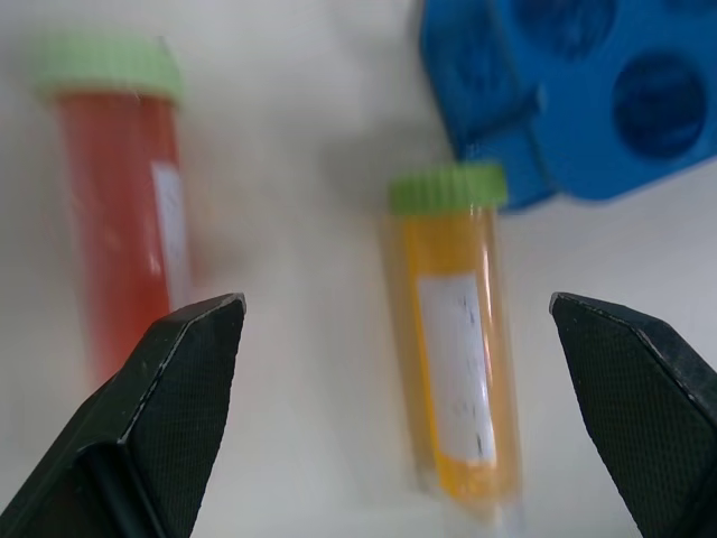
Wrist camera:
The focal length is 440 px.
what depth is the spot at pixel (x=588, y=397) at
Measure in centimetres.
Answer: ~8.6 cm
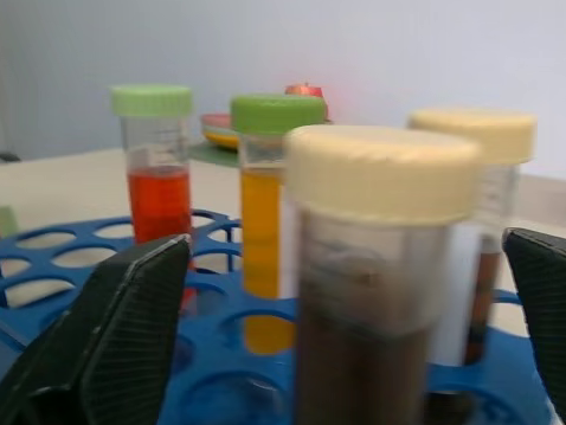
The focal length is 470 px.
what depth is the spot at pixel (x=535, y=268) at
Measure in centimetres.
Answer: ~8.5 cm
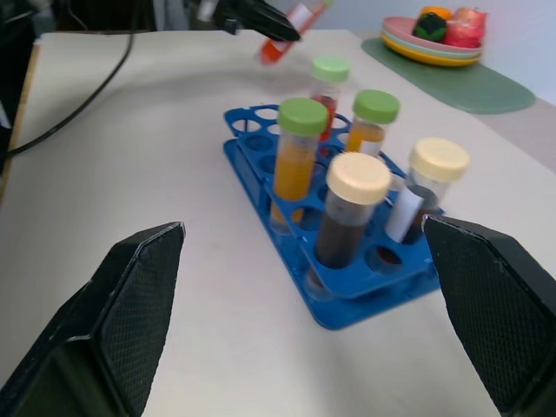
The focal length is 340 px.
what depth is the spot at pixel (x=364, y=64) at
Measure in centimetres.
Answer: ~63.4 cm
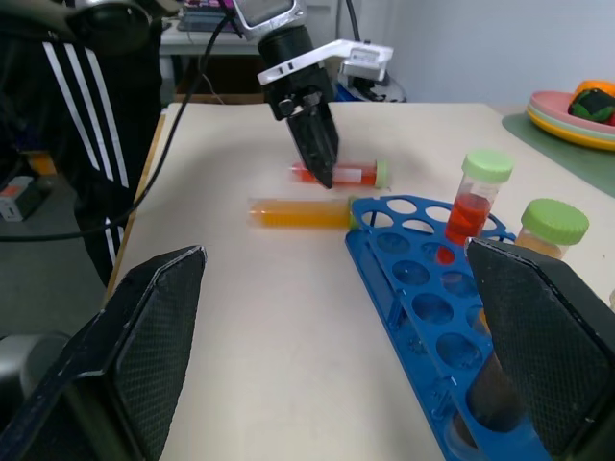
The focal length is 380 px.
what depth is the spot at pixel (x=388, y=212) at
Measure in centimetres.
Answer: ~34.6 cm
